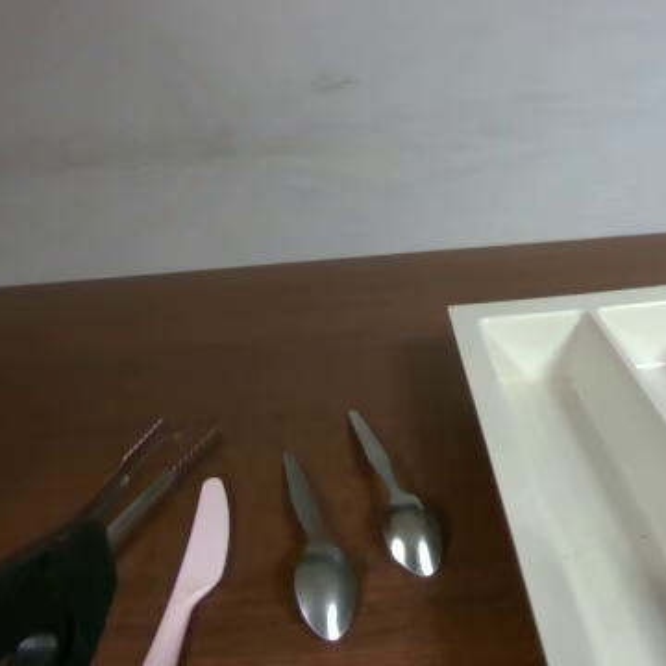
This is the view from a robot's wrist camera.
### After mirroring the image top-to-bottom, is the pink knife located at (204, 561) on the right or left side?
Left

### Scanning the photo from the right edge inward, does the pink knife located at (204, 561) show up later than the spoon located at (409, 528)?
Yes

